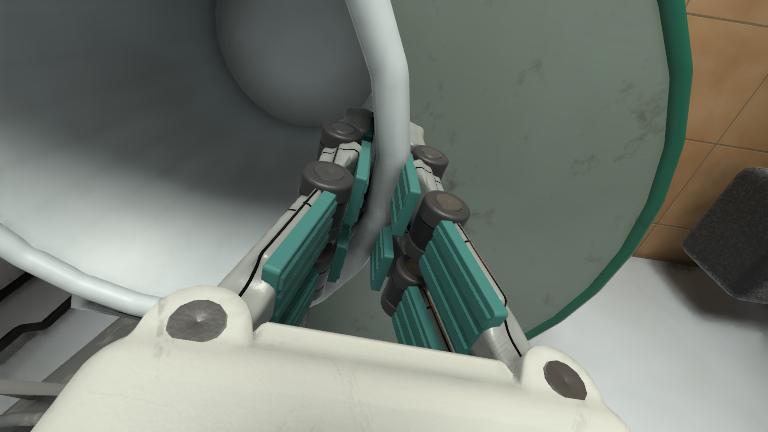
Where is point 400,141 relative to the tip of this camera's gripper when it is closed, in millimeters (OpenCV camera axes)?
(11, -9, -38)

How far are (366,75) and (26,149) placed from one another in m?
0.252

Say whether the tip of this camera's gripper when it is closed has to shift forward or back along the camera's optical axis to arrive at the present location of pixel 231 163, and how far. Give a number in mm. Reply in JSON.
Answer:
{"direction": "forward", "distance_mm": 133}

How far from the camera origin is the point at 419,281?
0.110 meters

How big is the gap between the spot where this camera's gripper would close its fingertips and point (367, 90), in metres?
0.218

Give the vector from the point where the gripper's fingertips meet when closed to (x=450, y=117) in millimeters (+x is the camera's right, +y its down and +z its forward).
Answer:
(95, -116, 297)

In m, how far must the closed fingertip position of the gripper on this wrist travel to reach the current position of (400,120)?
0.045

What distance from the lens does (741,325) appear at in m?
1.146

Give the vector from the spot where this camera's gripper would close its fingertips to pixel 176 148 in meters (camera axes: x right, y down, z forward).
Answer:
(-0.154, -0.036, 0.107)

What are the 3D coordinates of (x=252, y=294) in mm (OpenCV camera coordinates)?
(-24, 15, 62)

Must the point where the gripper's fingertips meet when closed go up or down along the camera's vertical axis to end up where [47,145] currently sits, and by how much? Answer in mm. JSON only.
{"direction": "up", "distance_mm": 23}

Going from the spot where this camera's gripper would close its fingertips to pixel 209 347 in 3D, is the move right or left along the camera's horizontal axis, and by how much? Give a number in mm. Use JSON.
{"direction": "left", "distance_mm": 18}

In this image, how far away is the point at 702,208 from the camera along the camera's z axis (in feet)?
4.113

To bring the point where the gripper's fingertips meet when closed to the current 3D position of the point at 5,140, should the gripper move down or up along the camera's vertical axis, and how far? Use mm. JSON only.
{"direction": "up", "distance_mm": 22}

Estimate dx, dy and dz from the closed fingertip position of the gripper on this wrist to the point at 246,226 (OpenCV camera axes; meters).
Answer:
(-0.090, 0.023, 0.084)

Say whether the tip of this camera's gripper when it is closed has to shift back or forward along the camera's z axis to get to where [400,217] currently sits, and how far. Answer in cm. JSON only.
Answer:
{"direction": "back", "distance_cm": 4.1}

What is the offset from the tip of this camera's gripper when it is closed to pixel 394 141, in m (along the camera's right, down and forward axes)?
(0.009, -0.009, -0.038)

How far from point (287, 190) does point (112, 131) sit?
117 millimetres

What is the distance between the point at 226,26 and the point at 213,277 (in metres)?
0.251

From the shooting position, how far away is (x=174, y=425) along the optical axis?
37 millimetres
